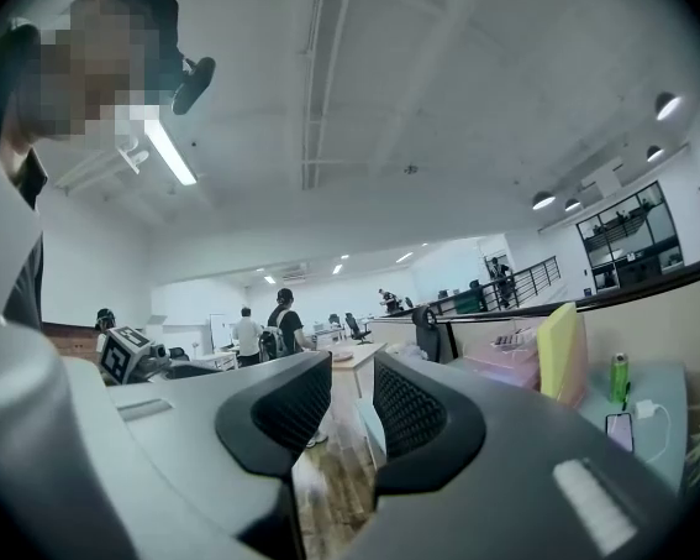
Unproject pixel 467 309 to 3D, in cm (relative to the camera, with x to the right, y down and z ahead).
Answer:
(240.3, 64.4, 347.3)

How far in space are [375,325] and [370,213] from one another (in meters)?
1.933

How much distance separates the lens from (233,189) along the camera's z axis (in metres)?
2.641

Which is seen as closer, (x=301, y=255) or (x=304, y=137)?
(x=304, y=137)

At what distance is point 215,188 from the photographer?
96.82 inches

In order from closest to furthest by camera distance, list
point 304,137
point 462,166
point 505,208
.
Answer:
point 304,137 → point 462,166 → point 505,208

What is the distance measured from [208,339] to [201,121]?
4546 millimetres

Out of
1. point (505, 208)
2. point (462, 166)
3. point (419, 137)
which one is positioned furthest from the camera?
point (505, 208)

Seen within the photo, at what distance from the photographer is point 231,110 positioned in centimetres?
139.1

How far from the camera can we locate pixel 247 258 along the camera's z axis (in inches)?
107.34

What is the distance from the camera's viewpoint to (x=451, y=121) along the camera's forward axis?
216.4 cm

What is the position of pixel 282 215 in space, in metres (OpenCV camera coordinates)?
(-1.145, -1.066, 2.910)

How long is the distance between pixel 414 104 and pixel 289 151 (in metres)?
1.826

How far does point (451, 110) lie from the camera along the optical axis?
195.6cm

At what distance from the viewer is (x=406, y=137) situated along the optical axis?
2442 mm

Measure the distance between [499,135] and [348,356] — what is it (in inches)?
181.02

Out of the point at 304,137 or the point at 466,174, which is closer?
the point at 304,137

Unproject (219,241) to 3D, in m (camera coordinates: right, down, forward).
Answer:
(-2.153, -0.594, 2.656)

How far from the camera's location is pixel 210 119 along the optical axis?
1374 millimetres

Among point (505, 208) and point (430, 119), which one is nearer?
point (430, 119)

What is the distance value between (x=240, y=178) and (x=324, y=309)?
393.0 centimetres

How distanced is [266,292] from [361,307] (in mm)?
2905

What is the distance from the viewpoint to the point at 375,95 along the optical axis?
1.679 meters
